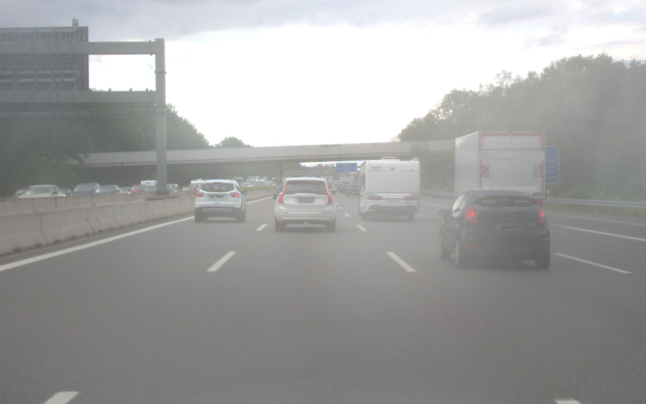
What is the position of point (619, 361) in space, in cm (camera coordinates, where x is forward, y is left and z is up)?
(1020, -259, -139)

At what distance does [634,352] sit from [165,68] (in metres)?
60.2

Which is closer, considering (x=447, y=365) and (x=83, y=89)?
(x=447, y=365)

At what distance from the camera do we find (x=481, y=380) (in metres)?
9.23

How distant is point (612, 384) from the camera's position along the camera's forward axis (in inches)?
359

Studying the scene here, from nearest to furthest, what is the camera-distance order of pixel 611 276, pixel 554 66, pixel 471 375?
pixel 471 375
pixel 611 276
pixel 554 66

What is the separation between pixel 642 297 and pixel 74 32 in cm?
5956

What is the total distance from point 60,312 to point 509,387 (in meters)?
6.52

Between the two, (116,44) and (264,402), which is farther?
(116,44)

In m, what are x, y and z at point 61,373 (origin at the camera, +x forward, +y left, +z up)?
(9.36, 2.10, -1.37)

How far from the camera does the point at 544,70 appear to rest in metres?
42.2

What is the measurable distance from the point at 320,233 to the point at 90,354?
81.9ft

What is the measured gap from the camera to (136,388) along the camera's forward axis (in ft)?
28.3

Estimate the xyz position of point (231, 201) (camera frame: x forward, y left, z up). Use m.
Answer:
(43.34, 3.41, 0.00)

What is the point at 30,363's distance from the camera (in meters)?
9.82

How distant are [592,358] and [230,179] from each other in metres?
34.1

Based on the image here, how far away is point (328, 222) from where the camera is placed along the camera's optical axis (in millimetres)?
35310

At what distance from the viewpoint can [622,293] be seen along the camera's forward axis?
16822mm

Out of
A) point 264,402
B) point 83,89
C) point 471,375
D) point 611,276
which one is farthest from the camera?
point 83,89

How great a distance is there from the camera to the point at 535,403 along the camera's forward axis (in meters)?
8.23

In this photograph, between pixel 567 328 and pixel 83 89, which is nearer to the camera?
pixel 567 328

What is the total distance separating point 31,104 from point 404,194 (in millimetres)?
32619

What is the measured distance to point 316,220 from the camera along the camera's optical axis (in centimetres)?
3510
